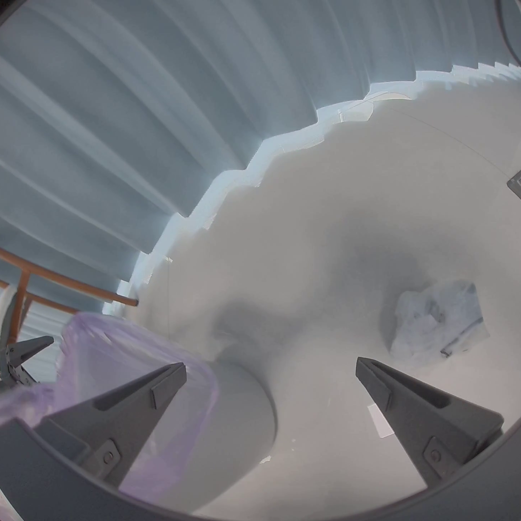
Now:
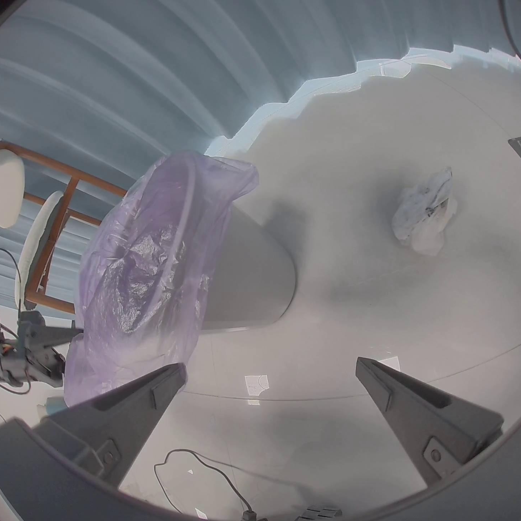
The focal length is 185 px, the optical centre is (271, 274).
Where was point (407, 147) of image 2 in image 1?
[397, 223]
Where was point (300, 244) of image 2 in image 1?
[275, 374]
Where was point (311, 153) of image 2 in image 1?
[277, 239]
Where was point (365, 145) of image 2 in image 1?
[343, 224]
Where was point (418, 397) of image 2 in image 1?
on the gripper
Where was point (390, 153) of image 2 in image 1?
[376, 234]
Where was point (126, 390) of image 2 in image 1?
on the gripper
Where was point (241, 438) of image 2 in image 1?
out of view
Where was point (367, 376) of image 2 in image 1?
on the gripper
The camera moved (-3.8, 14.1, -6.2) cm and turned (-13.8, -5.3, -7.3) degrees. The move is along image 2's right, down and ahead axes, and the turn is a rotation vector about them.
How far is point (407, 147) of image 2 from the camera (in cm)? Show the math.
Same point in image 1: (397, 223)
Lens distortion: too large to triangulate
Depth by eye: about 26.8 cm
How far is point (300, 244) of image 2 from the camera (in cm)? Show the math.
Same point in image 1: (275, 374)
Lens distortion: too large to triangulate
Depth by eye: about 34.5 cm
